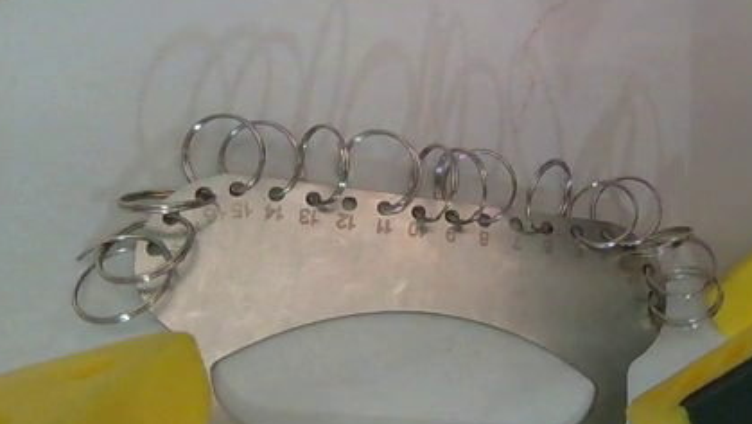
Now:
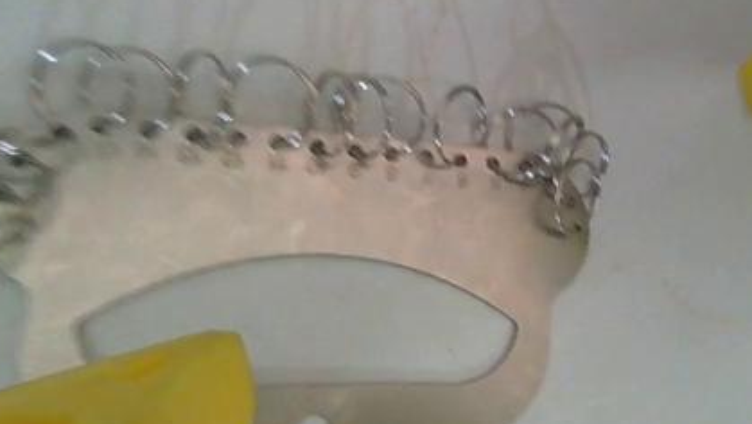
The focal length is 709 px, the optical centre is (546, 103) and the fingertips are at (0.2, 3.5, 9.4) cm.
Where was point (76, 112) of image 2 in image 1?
[215, 176]
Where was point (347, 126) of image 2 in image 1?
[446, 194]
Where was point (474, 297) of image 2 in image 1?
[558, 358]
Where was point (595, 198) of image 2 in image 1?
[672, 267]
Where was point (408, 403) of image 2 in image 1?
out of view
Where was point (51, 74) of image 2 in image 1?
[195, 141]
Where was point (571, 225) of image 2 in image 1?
[649, 292]
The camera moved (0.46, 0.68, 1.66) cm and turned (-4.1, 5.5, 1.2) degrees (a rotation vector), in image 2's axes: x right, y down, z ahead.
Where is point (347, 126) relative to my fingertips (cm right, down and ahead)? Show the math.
Match in image 1: (446, 194)
Lens distortion: small
Without the rotation = (446, 194) rotated by (4.1, -5.5, -1.2) degrees = (378, 147)
Disparity in x = 378 - 347 = 31 px
Pixels from centre = 378 - 546 = -168 px
Depth = (focal length * move right - pixels from centre * move ahead) / disparity = (709 * 0.46 - (-168) * 1.66) / 31 = (326.14 - (-278.88)) / 31 = 605.02 / 31 = 19.5 cm
Right of the camera = (x - centre x) * depth / focal length = (347 - 546) * 19.5 / 709 = -5.5 cm
Down from the camera = (y - centre y) * depth / focal length = (126 - 103) * 19.5 / 709 = 0.6 cm
From the fingertips = (right, down, depth) - fingertips = (-5.5, 0.6, 19.5) - (0.2, 3.5, 9.4) = (-5.7, -2.9, 10.1) cm
Would closing now pinch that exact spot? no
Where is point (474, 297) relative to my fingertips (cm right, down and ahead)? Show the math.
Match in image 1: (558, 358)
Lens distortion: small
Without the rotation = (558, 358) rotated by (4.1, -5.5, -1.2) degrees = (495, 303)
Disparity in x = 495 - 474 = 21 px
Pixels from centre = 495 - 546 = -51 px
Depth = (focal length * move right - pixels from centre * move ahead) / disparity = (709 * 0.46 - (-51) * 1.66) / 21 = (326.14 - (-84.66)) / 21 = 410.8 / 21 = 19.6 cm
Right of the camera = (x - centre x) * depth / focal length = (474 - 546) * 19.6 / 709 = -2.0 cm
Down from the camera = (y - centre y) * depth / focal length = (297 - 103) * 19.6 / 709 = 5.4 cm
From the fingertips = (right, down, depth) - fingertips = (-2.0, 5.4, 19.6) - (0.2, 3.5, 9.4) = (-2.2, 1.9, 10.2) cm
Would closing now pinch that exact spot? no
